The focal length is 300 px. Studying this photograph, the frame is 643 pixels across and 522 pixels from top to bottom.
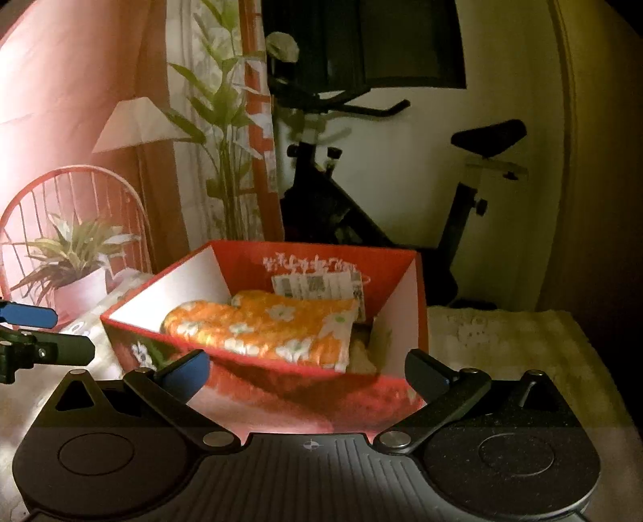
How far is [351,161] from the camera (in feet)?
4.063

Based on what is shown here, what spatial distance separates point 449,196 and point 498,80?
0.533 m

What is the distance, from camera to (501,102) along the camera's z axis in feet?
2.603

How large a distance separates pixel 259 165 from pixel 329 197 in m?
0.279

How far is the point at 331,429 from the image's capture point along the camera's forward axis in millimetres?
209

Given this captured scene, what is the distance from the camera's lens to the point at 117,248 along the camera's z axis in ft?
2.001

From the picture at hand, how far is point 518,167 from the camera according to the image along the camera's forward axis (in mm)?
670

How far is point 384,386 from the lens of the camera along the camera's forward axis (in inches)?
6.85

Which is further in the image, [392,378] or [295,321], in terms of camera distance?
[295,321]

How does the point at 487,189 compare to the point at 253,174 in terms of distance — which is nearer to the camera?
the point at 487,189

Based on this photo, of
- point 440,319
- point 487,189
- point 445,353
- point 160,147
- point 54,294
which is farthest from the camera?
point 487,189

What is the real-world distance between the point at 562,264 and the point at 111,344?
753 mm

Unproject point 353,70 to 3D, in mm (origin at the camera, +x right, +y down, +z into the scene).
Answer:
(212, -997, 1158)

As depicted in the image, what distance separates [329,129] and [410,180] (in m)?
0.434

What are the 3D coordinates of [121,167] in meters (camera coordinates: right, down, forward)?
(-0.435, -0.264, 0.565)

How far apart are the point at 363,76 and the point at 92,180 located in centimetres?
120.9

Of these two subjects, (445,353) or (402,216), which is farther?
(402,216)

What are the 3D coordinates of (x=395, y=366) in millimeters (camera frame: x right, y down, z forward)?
(73, 71, 237)

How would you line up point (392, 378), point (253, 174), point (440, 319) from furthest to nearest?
point (253, 174)
point (440, 319)
point (392, 378)

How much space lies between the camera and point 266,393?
0.689ft

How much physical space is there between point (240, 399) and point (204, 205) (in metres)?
0.702

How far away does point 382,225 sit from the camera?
49.69 inches

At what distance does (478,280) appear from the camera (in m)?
1.083
